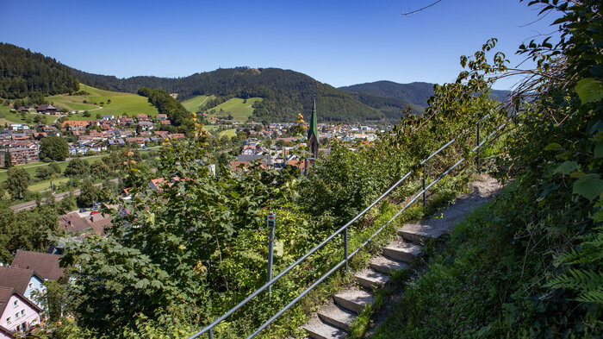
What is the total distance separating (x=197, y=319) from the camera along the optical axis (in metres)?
3.88

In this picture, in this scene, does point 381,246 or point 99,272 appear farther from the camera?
point 381,246

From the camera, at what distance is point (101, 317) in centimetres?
399

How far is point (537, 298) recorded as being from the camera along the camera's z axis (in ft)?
7.07

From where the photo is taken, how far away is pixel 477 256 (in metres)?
3.37

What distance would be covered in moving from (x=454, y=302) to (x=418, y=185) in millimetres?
3282

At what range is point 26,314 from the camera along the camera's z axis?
23203 millimetres

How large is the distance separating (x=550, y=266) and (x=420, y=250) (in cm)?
234

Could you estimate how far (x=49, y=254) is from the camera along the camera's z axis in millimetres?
31766

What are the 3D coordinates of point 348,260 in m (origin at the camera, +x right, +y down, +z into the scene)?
(0.69, 1.34, 4.61)

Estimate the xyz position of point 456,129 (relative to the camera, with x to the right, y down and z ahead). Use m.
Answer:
(3.21, -0.82, 6.44)

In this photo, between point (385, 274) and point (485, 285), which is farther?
point (385, 274)

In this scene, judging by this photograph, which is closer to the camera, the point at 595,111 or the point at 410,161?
the point at 595,111

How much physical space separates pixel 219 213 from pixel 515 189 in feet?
11.3

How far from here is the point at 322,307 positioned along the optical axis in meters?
4.17

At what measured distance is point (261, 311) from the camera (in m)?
3.89

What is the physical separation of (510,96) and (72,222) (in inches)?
2056

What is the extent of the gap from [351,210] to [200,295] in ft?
9.16

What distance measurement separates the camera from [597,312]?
1.57m

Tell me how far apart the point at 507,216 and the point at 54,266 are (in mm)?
41325

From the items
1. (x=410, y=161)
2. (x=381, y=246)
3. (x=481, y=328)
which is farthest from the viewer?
(x=410, y=161)

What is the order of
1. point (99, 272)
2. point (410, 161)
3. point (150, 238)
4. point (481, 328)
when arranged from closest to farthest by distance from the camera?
point (481, 328) → point (99, 272) → point (150, 238) → point (410, 161)

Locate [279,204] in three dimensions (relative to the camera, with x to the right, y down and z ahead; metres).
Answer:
(-0.35, 0.57, 5.01)
